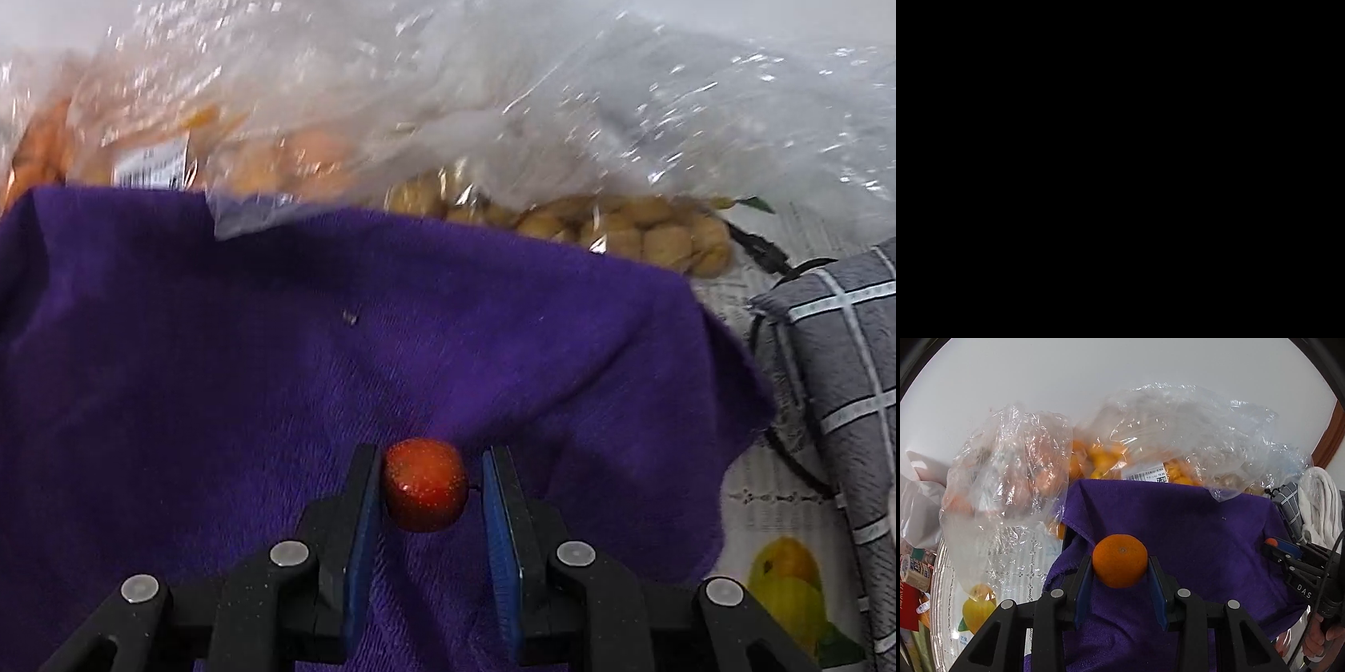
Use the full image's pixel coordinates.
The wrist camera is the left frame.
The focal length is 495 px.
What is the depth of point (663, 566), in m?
0.109
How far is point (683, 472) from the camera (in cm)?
12.2
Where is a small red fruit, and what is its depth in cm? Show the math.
Position in the image: (426, 483)
Opposite edges: (417, 437), (434, 532)
Apparent size = √((434 − 417)² + (532 − 437)²) = 97 px
Physical size ≈ 2.4 cm
Depth = focal length × physical size ÷ apparent size = 495 × 2.4 ÷ 97 = 12.2 cm
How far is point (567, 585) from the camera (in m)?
0.070
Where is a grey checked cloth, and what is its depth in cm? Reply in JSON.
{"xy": [855, 351], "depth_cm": 13.4}
